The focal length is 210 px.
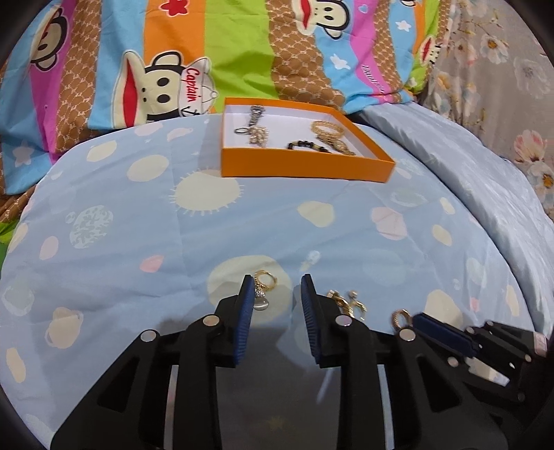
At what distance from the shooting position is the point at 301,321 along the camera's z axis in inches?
4.77

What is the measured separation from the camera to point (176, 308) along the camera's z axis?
0.372 feet

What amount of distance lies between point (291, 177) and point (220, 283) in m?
0.13

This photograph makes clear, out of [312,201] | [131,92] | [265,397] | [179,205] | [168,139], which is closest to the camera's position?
[265,397]

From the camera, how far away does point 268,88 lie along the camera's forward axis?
391mm

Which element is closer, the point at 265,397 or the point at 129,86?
the point at 265,397

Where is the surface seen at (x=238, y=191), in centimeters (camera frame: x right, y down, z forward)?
(-3.5, -3.0, 19.0)

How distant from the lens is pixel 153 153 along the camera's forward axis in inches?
8.53

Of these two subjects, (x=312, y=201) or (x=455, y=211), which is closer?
(x=312, y=201)

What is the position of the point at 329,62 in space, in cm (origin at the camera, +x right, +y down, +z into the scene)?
(13.7, -41.9, 42.1)

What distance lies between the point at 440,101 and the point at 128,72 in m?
1.32

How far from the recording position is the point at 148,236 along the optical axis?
0.14 metres

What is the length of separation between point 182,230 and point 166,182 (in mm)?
67

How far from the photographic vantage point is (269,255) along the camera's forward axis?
5.91 inches

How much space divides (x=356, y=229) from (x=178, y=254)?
14.7cm

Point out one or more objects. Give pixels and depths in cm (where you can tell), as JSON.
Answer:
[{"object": "gold drop earring", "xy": [262, 289], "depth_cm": 13.2}, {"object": "orange box", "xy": [305, 170], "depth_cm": 21.3}, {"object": "striped monkey-print quilt", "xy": [208, 52], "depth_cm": 30.7}, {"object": "pale blue pillow", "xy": [485, 180]}]

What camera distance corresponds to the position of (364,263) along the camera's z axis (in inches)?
6.16

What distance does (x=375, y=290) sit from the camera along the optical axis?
142 millimetres
